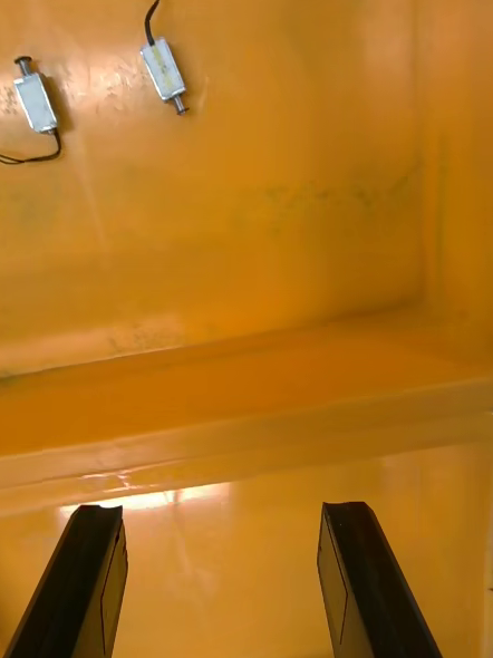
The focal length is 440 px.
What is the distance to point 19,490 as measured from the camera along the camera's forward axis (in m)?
0.18

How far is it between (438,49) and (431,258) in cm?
8.8

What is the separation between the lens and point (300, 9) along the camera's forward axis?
0.17m

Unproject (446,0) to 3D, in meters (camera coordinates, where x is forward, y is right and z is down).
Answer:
(0.168, 0.078, -0.128)

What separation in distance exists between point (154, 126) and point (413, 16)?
116 mm

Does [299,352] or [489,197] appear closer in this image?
[489,197]

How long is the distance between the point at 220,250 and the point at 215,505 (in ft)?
0.52

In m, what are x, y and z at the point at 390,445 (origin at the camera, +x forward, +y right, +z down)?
(0.180, 0.058, 0.047)

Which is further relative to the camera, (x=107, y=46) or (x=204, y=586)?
(x=204, y=586)

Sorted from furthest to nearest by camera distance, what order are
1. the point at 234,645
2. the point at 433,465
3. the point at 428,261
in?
the point at 234,645, the point at 433,465, the point at 428,261

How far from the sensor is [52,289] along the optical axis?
0.700ft

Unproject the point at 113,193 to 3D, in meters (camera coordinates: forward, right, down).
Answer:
(0.197, -0.061, -0.062)

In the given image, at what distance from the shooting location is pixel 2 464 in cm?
17.4

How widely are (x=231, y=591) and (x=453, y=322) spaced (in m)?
0.23

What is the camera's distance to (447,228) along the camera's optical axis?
0.19m

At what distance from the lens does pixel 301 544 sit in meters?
0.29

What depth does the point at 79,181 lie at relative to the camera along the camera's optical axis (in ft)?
0.64

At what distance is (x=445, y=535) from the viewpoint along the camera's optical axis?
250 mm

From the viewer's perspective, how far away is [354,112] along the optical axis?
0.19 m

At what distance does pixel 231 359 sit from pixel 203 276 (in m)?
0.04

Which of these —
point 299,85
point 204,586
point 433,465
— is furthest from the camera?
point 204,586

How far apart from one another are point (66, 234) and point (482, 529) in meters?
0.23

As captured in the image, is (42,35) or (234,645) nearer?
(42,35)
